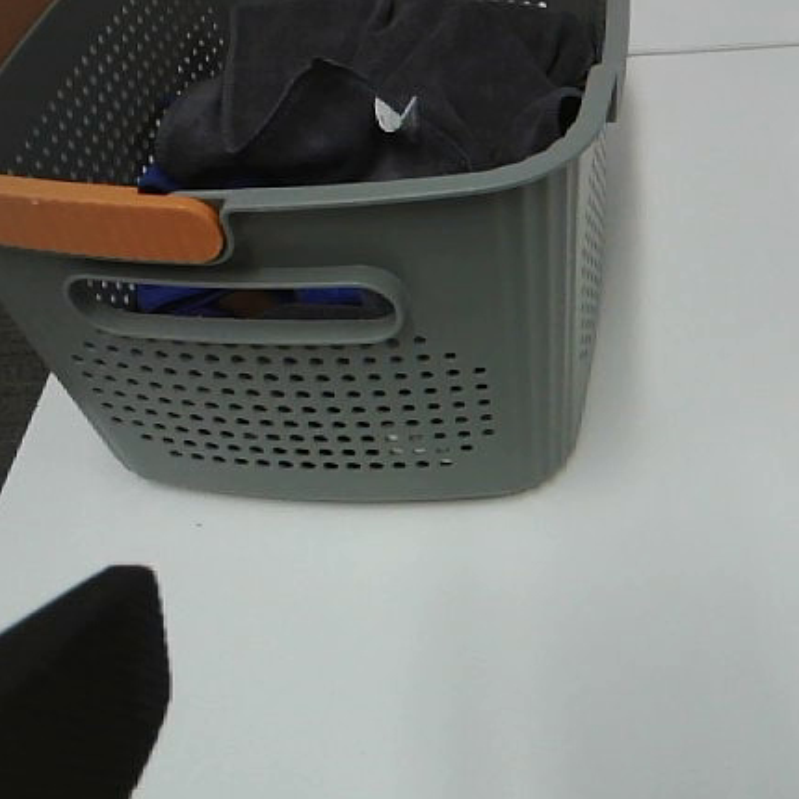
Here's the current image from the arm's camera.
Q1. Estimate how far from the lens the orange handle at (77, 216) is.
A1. 294 millimeters

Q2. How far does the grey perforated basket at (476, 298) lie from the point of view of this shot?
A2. 324 millimeters

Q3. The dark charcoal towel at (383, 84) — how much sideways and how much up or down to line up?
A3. left by 70 millimeters; up by 49 millimeters

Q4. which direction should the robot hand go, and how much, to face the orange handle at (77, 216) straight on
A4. left by 141 millimeters; up by 19 millimeters

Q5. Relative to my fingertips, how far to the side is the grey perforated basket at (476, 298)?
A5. left by 15 millimeters

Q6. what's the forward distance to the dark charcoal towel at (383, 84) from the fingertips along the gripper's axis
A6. 405 millimeters

